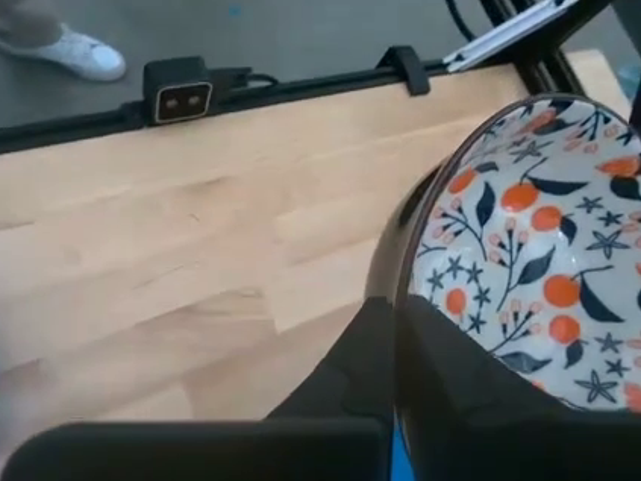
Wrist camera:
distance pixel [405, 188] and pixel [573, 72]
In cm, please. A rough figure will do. 32 centimeters
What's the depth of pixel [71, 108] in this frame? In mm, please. 1249 millimeters
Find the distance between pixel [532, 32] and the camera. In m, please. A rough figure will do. 0.56 meters
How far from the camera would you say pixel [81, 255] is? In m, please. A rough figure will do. 0.36 meters
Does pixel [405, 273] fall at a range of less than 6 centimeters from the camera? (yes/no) No
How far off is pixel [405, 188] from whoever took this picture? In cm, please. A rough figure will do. 48 centimeters
